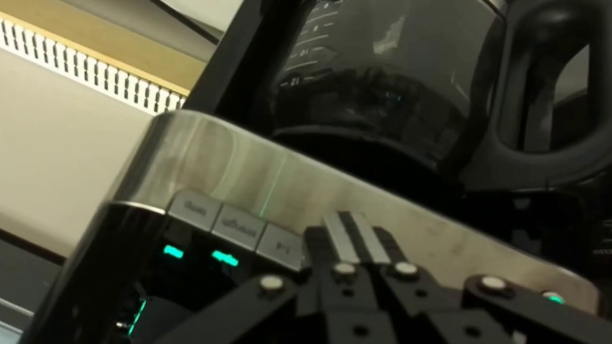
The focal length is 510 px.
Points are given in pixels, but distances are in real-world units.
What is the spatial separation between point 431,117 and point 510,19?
0.293ft

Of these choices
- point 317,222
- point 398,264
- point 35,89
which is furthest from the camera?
point 35,89

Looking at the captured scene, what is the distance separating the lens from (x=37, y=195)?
0.523m

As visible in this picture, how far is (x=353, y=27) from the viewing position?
27.2cm

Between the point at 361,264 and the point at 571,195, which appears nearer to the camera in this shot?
the point at 361,264

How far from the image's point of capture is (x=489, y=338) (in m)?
0.098

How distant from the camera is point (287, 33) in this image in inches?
11.91

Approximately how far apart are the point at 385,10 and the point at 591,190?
13.0 cm

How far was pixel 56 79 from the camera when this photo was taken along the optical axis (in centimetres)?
60.5

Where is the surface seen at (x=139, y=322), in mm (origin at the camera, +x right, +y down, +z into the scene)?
(-54, 49, 161)

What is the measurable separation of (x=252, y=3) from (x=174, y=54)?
317mm

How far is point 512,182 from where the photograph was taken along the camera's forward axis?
0.225m

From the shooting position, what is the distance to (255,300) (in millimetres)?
113

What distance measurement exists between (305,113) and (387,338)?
6.34 inches

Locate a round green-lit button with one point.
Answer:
(554, 299)

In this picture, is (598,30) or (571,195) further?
(598,30)

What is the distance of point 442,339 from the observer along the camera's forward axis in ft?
0.325

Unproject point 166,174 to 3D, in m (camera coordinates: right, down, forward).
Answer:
(-0.049, 0.001, 0.176)
